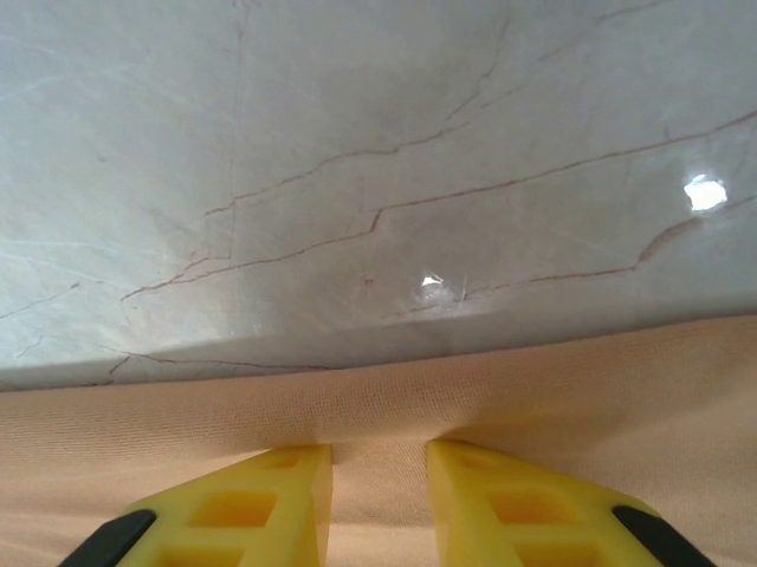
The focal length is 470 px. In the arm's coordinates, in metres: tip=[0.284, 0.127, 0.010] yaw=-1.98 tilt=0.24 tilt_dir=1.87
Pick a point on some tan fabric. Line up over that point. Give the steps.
Tan fabric: pixel (178, 437)
Spot straight below the gripper: (380, 459)
Gap right in the image ≈ -0.039 m
Gap up in the image ≈ 0.006 m
Image right, in the arm's axes = (cos(yaw), sin(yaw)) = (cos(-1.98), sin(-1.98)) = (-0.398, -0.917)
Image up, in the arm's axes = (-sin(yaw), cos(yaw)) = (0.917, -0.398)
Move = gap right · image right + gap up · image up = -0.039 · (-0.398, -0.917) + 0.006 · (0.917, -0.398) = (0.021, 0.033) m
New position = tip + move = (0.284, 0.127) + (0.021, 0.033) = (0.305, 0.160) m
Distance to move = √(0.021² + 0.033²) = 0.039 m
Already lined up (within 0.02 m)? 0.039 ≥ 0.02, so no
